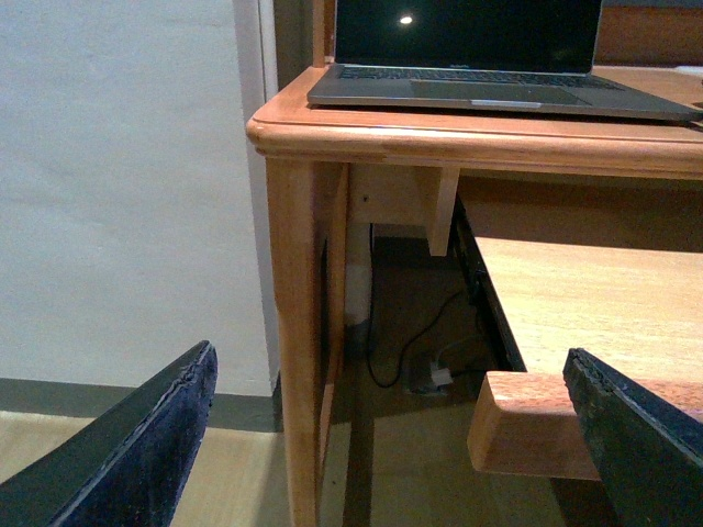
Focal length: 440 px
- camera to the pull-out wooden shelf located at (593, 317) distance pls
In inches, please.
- Somewhere near 10.0 inches.
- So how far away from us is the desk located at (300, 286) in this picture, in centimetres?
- Approximately 38.3 centimetres.
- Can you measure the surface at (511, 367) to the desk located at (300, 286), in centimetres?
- They're about 20.6 centimetres apart.
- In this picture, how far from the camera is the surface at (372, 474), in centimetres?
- Maybe 83.7 centimetres.
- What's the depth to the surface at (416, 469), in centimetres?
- 84.8 centimetres.
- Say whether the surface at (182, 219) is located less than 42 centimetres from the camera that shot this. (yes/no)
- No.
